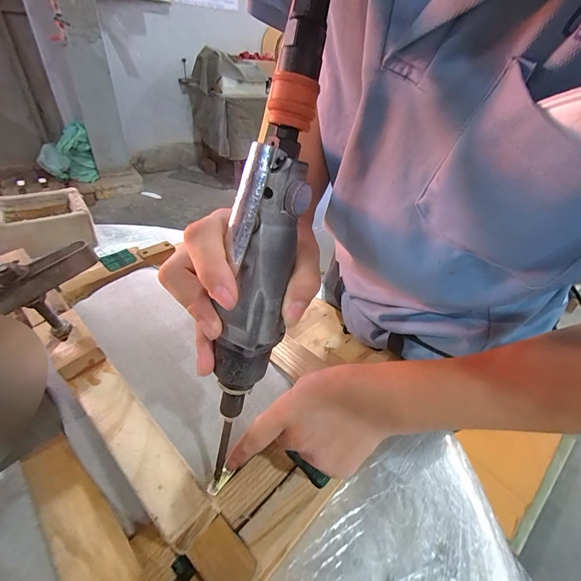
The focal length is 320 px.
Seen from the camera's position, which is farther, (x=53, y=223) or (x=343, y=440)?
(x=53, y=223)

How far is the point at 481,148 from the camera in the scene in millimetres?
152

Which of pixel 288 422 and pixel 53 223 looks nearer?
pixel 288 422

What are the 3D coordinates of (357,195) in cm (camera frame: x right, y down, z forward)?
(5.5, -7.9, 26.2)

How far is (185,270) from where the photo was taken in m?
0.22

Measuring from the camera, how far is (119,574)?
258 mm

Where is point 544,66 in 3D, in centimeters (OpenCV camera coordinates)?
(10.8, -9.5, 13.0)

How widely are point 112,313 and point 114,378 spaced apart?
17.1cm

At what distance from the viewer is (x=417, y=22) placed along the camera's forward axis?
15.1 cm

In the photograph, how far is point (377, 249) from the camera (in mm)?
277

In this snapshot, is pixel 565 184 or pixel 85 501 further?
pixel 85 501

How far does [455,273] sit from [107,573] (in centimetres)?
34.2

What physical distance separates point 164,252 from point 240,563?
465 millimetres

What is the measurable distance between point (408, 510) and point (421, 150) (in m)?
0.35

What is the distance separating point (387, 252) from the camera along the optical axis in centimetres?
26.8

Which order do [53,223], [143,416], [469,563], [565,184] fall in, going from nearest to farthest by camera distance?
[565,184] → [143,416] → [469,563] → [53,223]

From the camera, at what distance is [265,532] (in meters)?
0.28

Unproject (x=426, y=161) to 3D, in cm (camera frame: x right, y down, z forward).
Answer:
(8.5, -8.1, 19.6)

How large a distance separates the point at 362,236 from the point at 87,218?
622 mm

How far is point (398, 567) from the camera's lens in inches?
12.27

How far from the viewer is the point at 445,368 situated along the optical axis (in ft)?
0.89

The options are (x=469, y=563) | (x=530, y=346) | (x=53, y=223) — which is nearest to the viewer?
(x=530, y=346)

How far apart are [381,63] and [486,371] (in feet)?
0.76
